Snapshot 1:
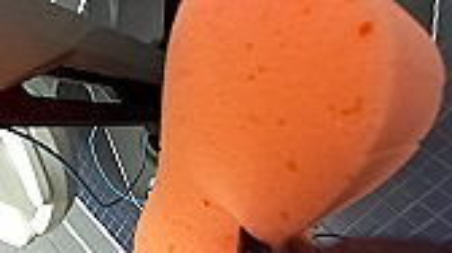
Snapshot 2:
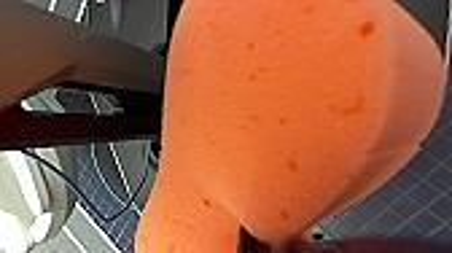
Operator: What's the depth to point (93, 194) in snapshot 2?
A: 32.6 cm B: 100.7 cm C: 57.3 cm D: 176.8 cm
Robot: B
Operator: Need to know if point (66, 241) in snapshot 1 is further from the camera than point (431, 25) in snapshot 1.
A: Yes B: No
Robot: A
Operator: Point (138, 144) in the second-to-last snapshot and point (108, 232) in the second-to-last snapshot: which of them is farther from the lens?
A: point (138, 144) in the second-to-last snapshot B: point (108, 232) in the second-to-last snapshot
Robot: B
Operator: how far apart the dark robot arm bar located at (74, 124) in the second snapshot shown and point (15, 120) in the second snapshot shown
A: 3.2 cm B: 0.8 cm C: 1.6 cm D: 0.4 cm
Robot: A
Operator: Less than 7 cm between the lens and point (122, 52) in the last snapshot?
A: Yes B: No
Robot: B
